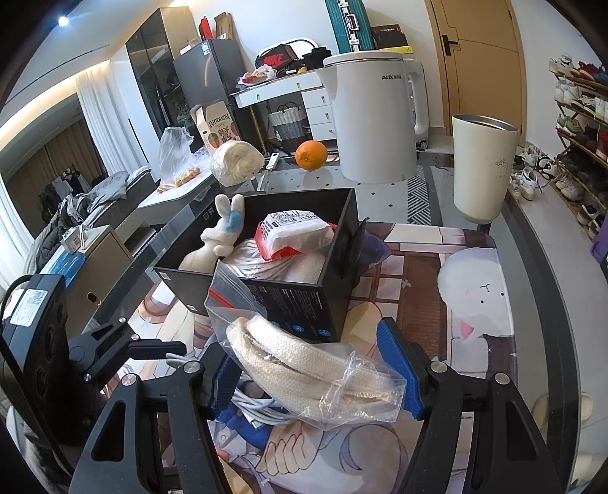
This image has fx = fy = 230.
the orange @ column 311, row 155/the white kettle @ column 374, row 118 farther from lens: orange
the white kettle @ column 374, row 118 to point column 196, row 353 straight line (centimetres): 38.2
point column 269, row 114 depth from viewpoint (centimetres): 192.1
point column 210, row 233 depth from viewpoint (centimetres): 22.7
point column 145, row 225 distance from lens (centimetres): 156.6
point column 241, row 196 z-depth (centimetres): 24.4
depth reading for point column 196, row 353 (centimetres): 19.7
